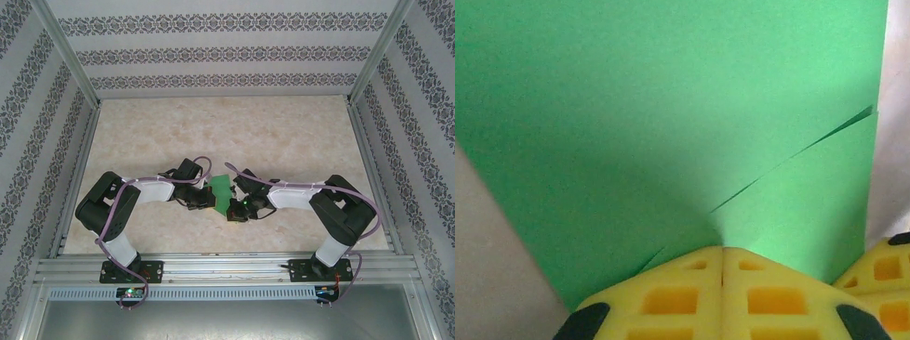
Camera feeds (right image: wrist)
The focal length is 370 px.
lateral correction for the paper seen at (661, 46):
left
